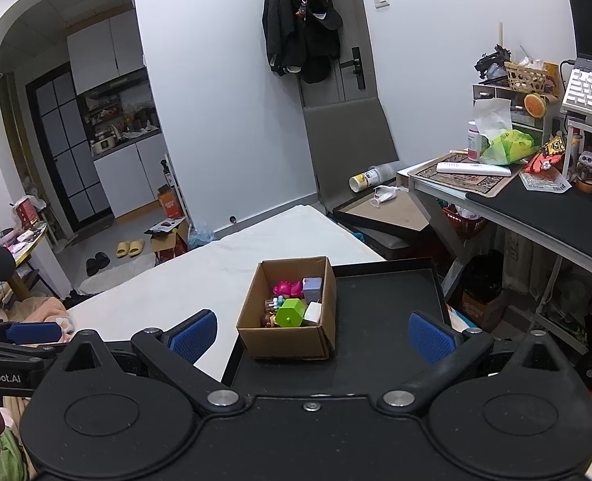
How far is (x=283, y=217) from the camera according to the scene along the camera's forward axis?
1.014 m

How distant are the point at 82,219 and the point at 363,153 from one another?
130.24 inches

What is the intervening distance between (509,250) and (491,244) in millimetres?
239

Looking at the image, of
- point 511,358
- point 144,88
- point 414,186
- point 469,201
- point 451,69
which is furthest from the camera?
point 144,88

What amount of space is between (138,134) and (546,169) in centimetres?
304.8

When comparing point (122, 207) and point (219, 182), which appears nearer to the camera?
point (219, 182)

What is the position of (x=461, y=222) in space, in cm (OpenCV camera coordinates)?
(44.4, -4.9, 71.3)

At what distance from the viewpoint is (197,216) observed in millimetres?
1847

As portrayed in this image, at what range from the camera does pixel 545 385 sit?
4.5 cm

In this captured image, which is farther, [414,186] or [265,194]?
[265,194]

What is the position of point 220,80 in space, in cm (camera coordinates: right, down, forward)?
(-45.7, -93.9, 154.7)

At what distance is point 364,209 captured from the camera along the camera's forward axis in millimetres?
1010

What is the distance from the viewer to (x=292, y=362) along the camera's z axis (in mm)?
516

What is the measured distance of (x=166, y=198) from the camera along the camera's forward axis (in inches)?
89.83

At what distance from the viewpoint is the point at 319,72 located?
4.542ft

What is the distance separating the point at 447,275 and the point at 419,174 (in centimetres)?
45.3

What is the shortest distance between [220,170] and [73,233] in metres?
2.420

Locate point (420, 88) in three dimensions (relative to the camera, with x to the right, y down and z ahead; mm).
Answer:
(453, -565, 931)

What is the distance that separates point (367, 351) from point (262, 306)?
0.771 ft

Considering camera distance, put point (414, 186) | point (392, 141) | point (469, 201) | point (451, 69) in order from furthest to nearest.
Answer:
point (392, 141) > point (451, 69) > point (414, 186) > point (469, 201)

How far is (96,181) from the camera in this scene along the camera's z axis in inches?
110.04

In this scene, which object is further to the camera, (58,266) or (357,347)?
(58,266)

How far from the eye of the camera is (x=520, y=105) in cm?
50.0
